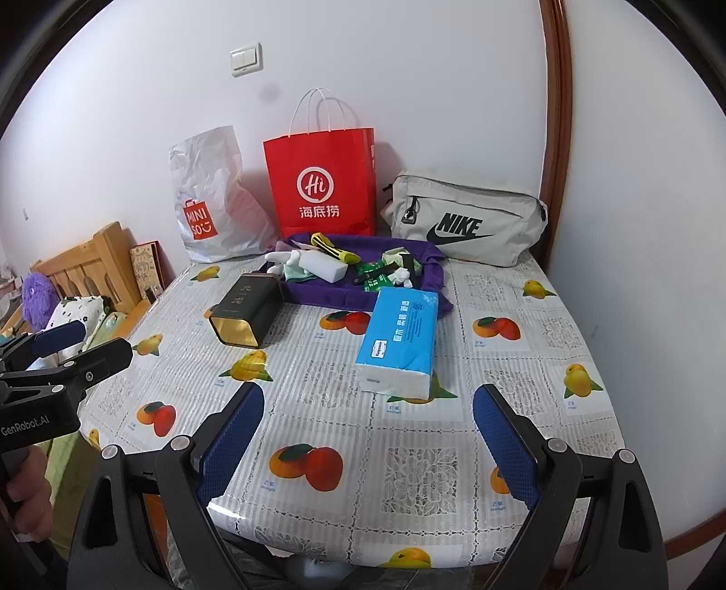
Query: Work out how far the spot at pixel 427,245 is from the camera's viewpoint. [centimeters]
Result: 57.4
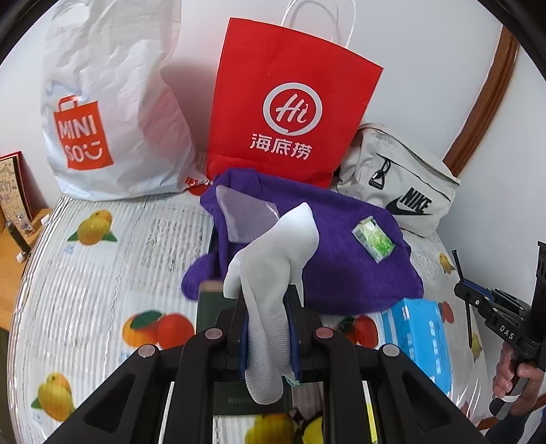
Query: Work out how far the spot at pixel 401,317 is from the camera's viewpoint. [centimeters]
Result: 24.1
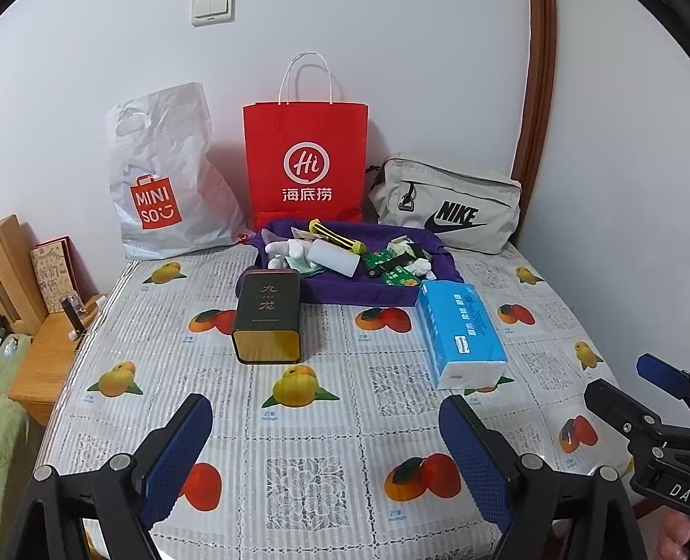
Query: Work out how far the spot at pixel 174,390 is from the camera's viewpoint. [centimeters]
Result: 31.6
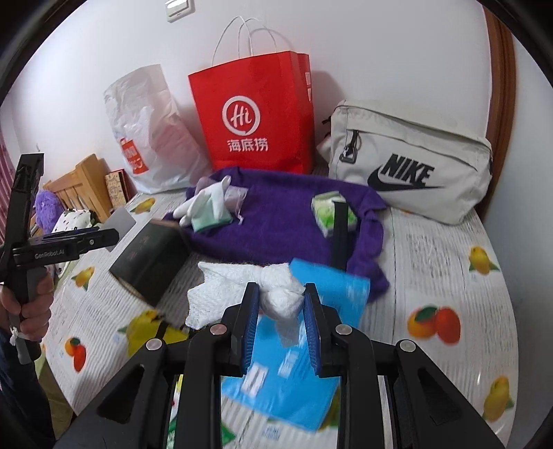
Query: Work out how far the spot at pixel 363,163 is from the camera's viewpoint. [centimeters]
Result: 34.0
